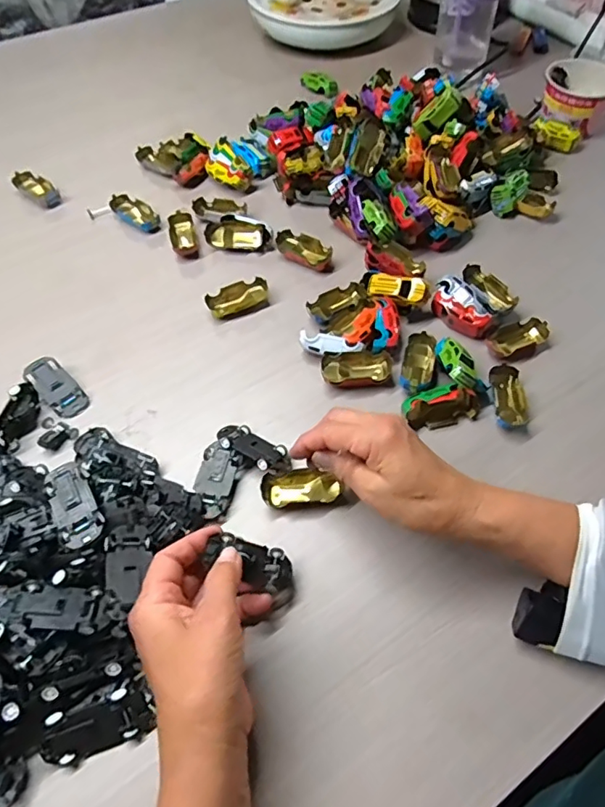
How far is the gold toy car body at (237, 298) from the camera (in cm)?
53.8
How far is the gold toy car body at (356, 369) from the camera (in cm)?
48.6
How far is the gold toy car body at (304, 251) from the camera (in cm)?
57.5
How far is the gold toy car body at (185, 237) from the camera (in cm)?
58.7
